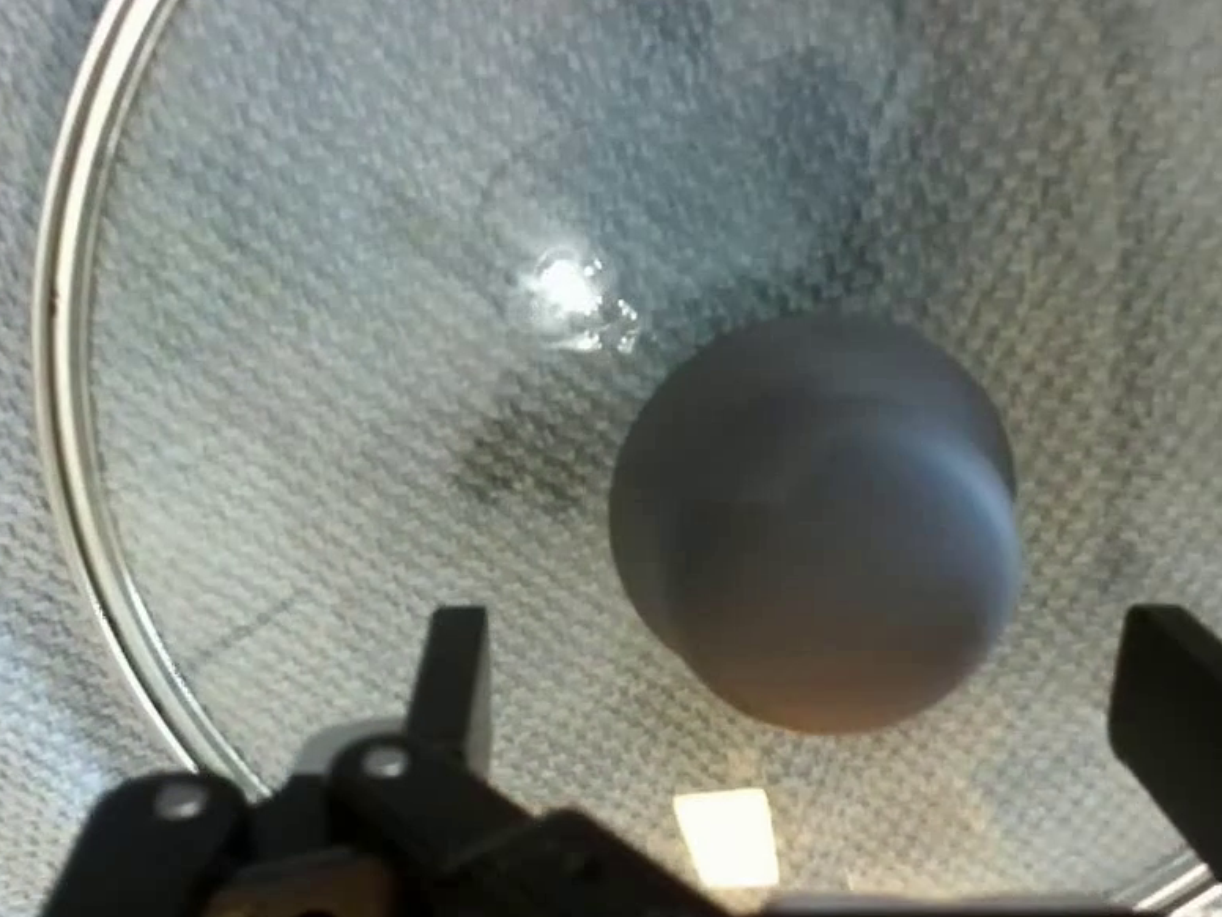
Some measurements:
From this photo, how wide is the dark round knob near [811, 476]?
Something like 5.4 cm.
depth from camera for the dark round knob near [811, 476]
Its depth is about 14.7 cm.
